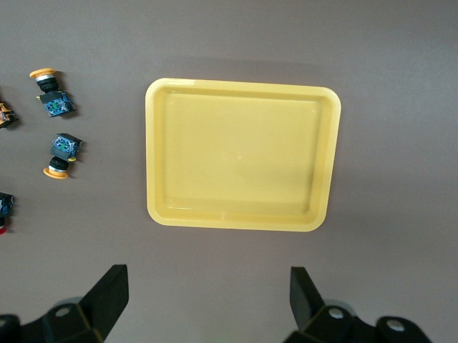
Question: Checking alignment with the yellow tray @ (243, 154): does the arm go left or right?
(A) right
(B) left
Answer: (A) right

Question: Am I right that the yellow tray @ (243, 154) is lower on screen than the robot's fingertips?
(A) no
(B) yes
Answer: (A) no

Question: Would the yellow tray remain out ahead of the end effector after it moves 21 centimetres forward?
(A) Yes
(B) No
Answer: (A) Yes

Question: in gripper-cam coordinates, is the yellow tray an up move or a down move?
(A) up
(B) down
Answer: (A) up

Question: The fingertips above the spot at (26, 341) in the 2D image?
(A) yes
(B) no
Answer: (A) yes

